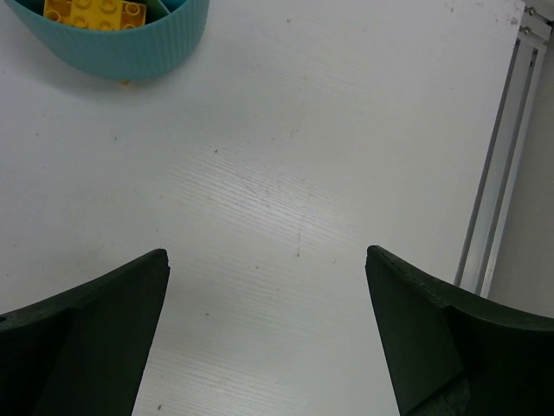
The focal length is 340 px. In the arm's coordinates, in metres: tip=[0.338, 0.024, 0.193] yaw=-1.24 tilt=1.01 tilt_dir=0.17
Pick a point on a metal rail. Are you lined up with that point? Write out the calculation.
Metal rail: at (502, 156)
Spot straight below the gripper: (229, 253)
Gap right in the picture ≈ 0.331 m
Gap up in the picture ≈ 0.112 m
Picture right, in the arm's axes = (cos(yaw), sin(yaw)) = (cos(-1.24), sin(-1.24)) = (0.325, -0.946)
Picture up, in the arm's axes = (-sin(yaw), cos(yaw)) = (0.946, 0.325)
Move = gap right * picture right + gap up * picture up = 0.331 * (0.325, -0.946) + 0.112 * (0.946, 0.325) = (0.214, -0.277) m
Goal = tip + move = (0.338, 0.024) + (0.214, -0.277) = (0.552, -0.253) m
Distance to move = sqrt(0.214^2 + (-0.277)^2) = 0.350 m
Lined up (within 0.02 m)? 0.350 >= 0.02, so no
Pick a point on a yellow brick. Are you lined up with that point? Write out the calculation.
Yellow brick: at (96, 13)
Spot straight below the gripper: (229, 253)
Gap right in the picture ≈ -0.099 m
Gap up in the picture ≈ 0.164 m
Picture right, in the arm's axes = (cos(yaw), sin(yaw)) = (cos(-1.24), sin(-1.24)) = (0.325, -0.946)
Picture up, in the arm's axes = (-sin(yaw), cos(yaw)) = (0.946, 0.325)
Move = gap right * picture right + gap up * picture up = -0.099 * (0.325, -0.946) + 0.164 * (0.946, 0.325) = (0.123, 0.147) m
Goal = tip + move = (0.338, 0.024) + (0.123, 0.147) = (0.461, 0.171) m
Distance to move = sqrt(0.123^2 + 0.147^2) = 0.192 m
Lined up (within 0.02 m)? 0.192 >= 0.02, so no
